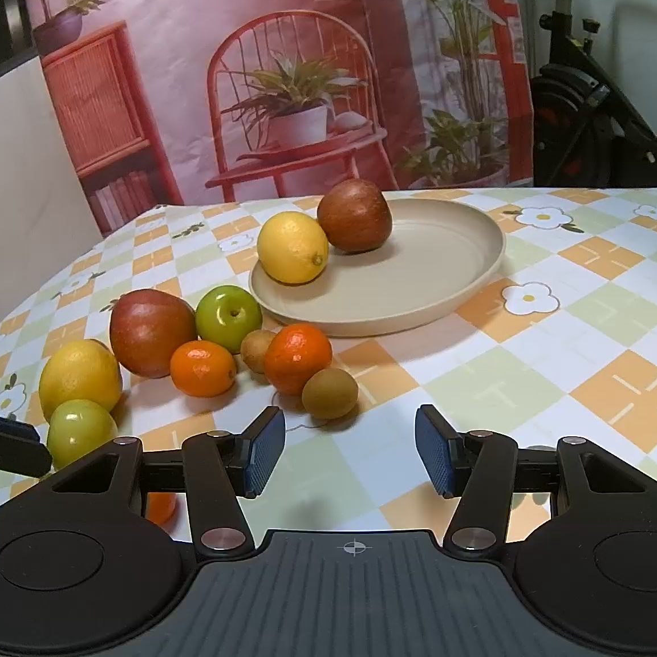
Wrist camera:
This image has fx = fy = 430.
Input: Do you know how wide the yellow lemon seen at (291, 238) is? (Unit: m)
Output: 0.057 m.
Input: Where along the depth axis is the exercise bike, counting from the camera? (Unit: m)
Output: 1.029 m.
Input: hey which is further back, the yellow lemon seen at (291, 238) or the green apple seen at (227, 313)
Output: The yellow lemon.
